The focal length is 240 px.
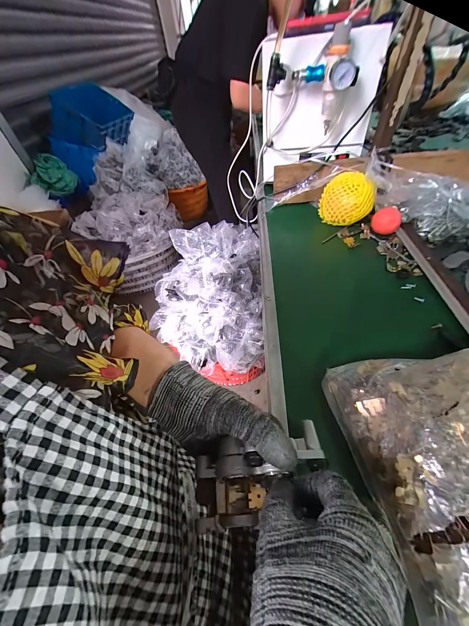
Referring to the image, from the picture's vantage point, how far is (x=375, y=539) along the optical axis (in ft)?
0.427

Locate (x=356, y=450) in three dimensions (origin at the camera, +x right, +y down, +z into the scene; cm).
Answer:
(11.8, 13.3, 23.4)

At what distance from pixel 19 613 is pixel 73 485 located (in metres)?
0.048

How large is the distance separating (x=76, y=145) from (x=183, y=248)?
1776 mm

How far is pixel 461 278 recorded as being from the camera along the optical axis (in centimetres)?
40.1

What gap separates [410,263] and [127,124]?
261.1 centimetres

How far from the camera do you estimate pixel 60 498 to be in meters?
0.128

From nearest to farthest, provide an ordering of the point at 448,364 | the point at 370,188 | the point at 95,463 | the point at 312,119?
the point at 95,463, the point at 448,364, the point at 370,188, the point at 312,119

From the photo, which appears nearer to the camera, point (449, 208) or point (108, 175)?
point (449, 208)

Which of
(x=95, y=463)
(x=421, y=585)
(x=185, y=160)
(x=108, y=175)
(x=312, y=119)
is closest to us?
(x=95, y=463)

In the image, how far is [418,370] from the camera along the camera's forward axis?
24.8cm

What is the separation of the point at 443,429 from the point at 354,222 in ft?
1.435

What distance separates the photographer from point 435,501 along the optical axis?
0.567ft

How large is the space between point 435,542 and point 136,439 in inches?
9.22

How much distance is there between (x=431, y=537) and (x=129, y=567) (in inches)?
8.47

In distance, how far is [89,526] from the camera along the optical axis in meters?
0.141

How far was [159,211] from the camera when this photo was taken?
130.0cm

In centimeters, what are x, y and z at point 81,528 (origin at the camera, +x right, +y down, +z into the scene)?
(-8.7, 12.2, 13.7)

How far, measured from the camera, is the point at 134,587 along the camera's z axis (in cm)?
15.6

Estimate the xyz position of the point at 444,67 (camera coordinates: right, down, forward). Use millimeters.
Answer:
(808, -945, 930)

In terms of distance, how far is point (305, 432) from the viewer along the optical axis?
0.228 metres

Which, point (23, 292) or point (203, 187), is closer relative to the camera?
point (23, 292)

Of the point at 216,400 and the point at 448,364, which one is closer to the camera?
the point at 216,400
